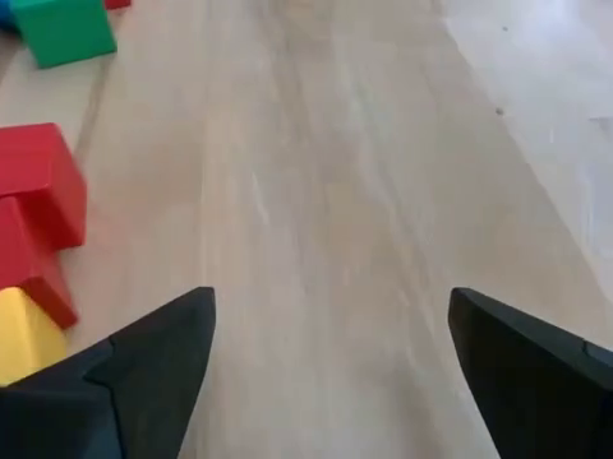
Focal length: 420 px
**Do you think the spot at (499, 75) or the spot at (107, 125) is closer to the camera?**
Looks like the spot at (107, 125).

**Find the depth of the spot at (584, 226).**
The spot at (584, 226) sits about 6.5 in away.

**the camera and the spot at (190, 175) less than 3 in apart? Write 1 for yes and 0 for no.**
0

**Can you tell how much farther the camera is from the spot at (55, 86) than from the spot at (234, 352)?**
My estimate is 2.6 in.

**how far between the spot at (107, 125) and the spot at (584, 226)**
About 7.8 in.

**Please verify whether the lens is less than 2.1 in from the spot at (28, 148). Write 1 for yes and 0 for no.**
0

